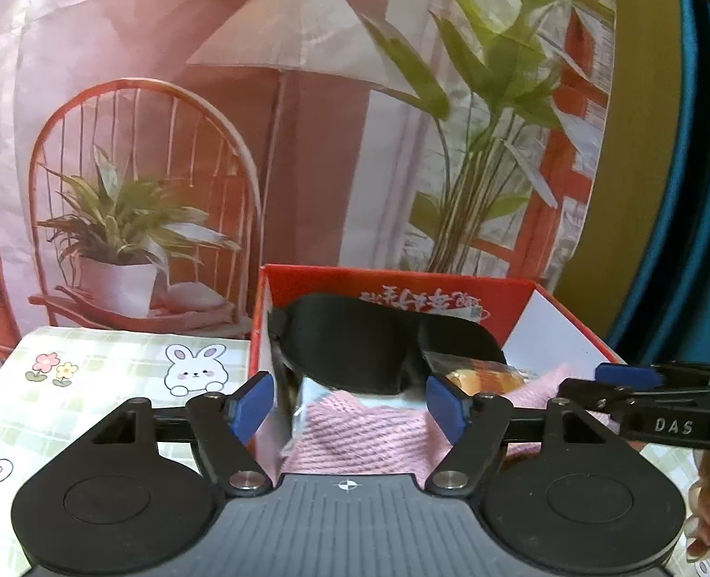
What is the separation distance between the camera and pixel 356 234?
1.566 feet

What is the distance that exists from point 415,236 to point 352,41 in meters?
0.290

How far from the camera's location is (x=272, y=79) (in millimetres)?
336

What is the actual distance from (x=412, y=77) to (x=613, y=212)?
1.524ft

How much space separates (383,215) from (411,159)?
8.7 cm

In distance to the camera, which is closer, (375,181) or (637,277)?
(375,181)

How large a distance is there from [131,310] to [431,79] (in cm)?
52.5

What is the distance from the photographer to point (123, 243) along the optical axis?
0.391 m

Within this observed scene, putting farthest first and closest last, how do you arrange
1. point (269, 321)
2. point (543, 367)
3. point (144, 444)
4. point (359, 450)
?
1. point (543, 367)
2. point (269, 321)
3. point (359, 450)
4. point (144, 444)

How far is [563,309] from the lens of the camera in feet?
1.050

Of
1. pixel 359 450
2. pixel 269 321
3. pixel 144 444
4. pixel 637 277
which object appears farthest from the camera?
pixel 637 277

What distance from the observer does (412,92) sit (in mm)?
377

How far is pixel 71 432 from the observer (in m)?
0.218

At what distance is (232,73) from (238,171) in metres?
0.123

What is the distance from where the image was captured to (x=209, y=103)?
1.101ft

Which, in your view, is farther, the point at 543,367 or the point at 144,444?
the point at 543,367

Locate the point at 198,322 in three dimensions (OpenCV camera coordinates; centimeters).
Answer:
(-23.3, 5.1, 47.5)

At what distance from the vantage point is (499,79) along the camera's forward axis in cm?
37.9

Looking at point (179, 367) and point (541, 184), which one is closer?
point (179, 367)

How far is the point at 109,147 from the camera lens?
33.5 cm

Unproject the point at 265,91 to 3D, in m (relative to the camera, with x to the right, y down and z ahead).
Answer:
(-0.102, -0.229, 0.342)

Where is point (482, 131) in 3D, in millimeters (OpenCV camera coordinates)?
(178, -218, 419)

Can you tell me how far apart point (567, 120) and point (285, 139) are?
0.419 meters
